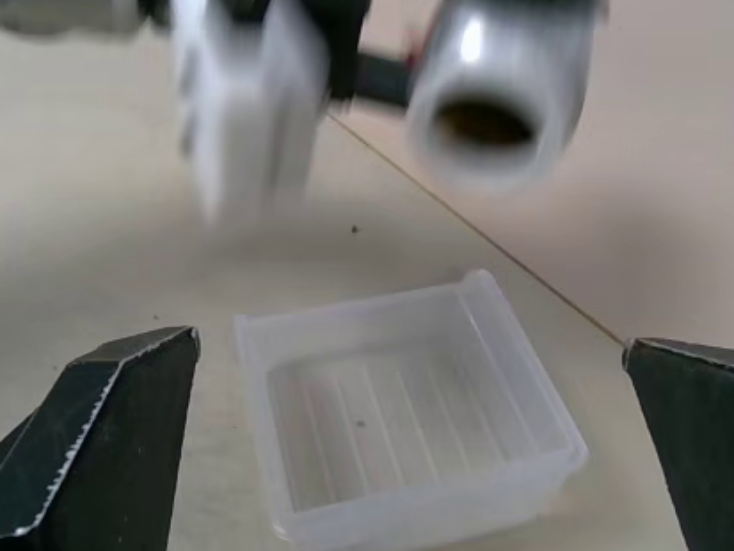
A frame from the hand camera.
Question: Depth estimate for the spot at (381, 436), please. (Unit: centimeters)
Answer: It's about 27.3 centimeters away.

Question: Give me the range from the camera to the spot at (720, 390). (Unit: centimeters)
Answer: Roughly 8.0 centimeters.

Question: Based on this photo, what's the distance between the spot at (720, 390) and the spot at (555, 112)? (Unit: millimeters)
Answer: That's roughly 130 millimeters.

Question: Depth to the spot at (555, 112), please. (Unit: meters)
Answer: It's 0.196 meters away.

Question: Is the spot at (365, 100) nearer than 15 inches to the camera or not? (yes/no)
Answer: Yes

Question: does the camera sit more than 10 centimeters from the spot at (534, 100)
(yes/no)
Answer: Yes

